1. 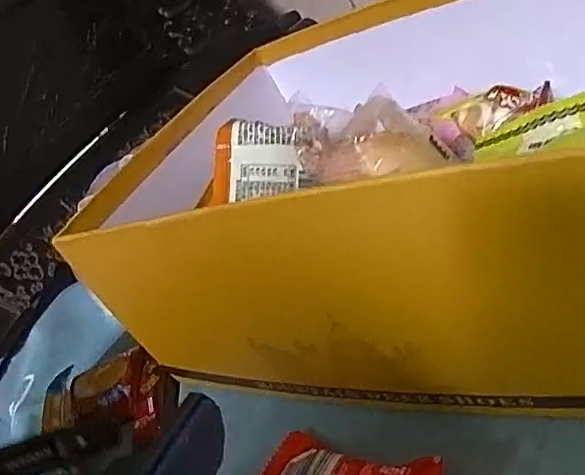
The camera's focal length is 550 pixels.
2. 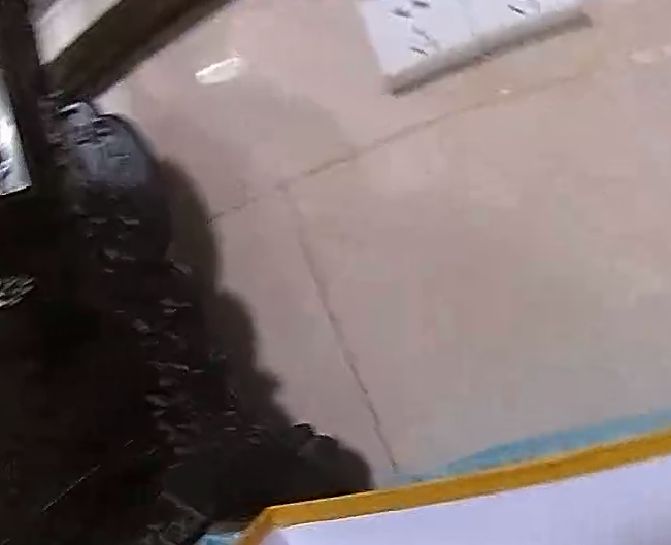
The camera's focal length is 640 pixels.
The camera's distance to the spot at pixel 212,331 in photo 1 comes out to 25.4 centimeters.
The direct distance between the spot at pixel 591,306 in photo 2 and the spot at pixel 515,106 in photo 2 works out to 17.5 centimeters.
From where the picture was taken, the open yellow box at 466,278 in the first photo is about 15.2 centimeters away.
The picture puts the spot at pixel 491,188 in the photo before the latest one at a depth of 12.5 centimeters.
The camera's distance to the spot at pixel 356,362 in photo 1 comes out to 21.4 centimeters.
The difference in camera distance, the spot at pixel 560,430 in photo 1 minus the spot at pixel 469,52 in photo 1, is -15.2 centimeters.
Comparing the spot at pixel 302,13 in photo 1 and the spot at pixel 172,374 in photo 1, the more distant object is the spot at pixel 302,13 in photo 1.
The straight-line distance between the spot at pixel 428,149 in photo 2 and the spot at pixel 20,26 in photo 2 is 46.9 centimeters.
